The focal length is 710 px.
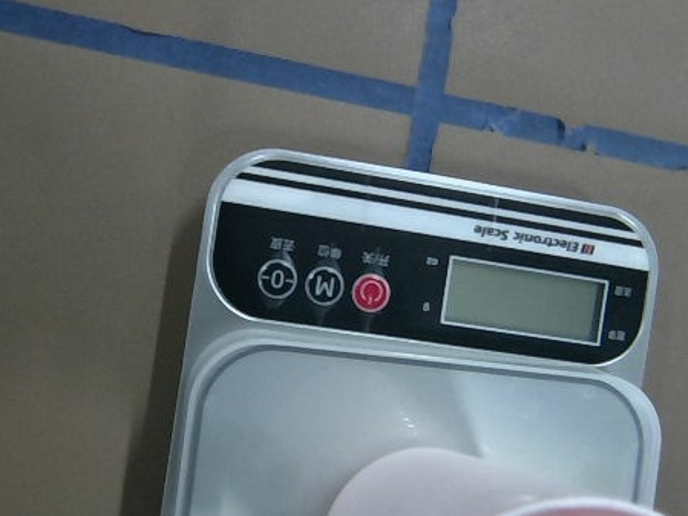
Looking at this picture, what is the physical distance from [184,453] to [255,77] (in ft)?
0.397

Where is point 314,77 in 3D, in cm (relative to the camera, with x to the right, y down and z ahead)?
(-1.0, -6.0, 23.8)

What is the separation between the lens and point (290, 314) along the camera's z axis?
214mm

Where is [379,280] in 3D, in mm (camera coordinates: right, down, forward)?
(11, 7, 220)

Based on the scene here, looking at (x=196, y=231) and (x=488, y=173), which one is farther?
(x=488, y=173)

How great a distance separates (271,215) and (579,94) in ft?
0.399

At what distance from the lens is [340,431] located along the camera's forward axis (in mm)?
202

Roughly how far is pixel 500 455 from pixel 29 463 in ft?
0.474

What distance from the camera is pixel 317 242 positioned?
0.709 feet

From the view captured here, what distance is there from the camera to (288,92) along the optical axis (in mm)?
236

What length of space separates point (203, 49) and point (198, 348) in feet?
0.316

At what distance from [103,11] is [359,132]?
9.0 centimetres

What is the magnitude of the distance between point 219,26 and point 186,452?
0.134 metres

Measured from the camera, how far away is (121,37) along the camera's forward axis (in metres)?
0.224

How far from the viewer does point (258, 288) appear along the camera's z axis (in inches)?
8.35

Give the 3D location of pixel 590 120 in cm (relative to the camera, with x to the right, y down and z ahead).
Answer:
(8.6, -4.8, 25.9)

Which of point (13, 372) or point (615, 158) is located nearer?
point (13, 372)

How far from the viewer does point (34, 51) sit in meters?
0.218

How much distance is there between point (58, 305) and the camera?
21.8 cm

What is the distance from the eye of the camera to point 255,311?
212mm
